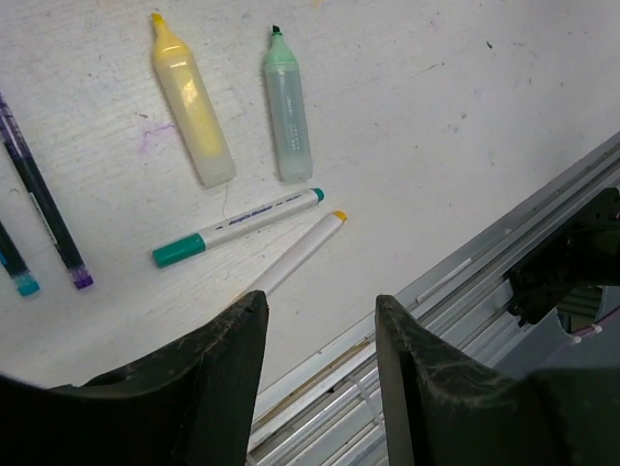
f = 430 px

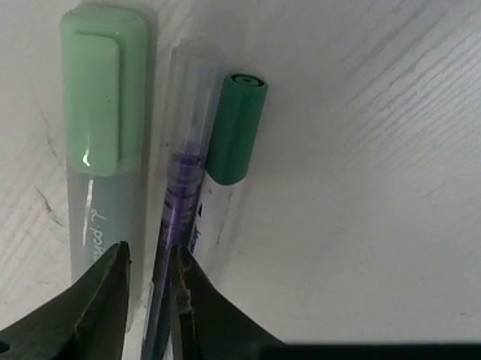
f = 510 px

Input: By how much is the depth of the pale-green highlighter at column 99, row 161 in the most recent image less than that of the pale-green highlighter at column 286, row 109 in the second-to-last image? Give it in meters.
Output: 0.140
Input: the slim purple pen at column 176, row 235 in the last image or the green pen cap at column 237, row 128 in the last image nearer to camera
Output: green pen cap
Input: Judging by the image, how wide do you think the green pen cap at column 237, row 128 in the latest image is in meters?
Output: 0.012
